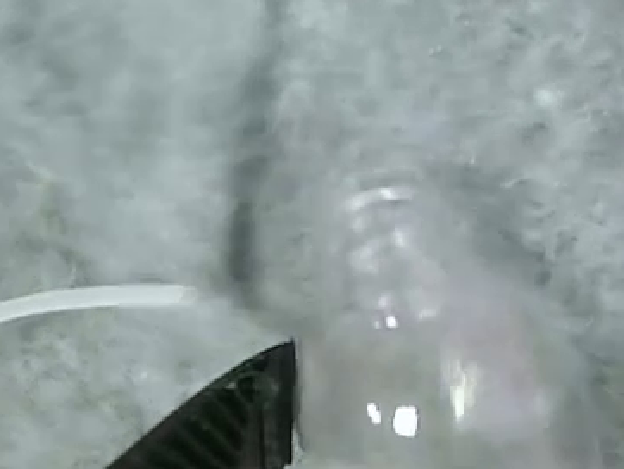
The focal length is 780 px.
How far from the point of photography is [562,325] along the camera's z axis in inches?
5.39

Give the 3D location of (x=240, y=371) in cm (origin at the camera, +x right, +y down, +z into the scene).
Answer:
(-1.1, 2.2, 12.7)

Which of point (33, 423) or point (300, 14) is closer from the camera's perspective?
point (300, 14)

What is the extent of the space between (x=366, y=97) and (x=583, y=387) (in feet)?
0.222

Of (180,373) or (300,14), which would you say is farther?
(180,373)

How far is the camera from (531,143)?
12.5 centimetres

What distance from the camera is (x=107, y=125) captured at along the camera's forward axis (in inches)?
5.25

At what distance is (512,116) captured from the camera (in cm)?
12.4

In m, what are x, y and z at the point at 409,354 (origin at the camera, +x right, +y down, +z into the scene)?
(0.017, 0.021, 0.137)

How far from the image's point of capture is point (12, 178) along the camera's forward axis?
0.140m

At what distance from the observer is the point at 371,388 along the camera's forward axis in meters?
0.137

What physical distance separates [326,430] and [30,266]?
6.1 centimetres

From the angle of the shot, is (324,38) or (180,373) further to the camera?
(180,373)

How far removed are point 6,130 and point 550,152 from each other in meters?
0.091

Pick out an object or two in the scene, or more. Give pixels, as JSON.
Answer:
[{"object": "topless clear bottle", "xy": [419, 423]}]

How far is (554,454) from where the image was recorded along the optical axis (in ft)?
0.479

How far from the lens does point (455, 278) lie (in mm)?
136
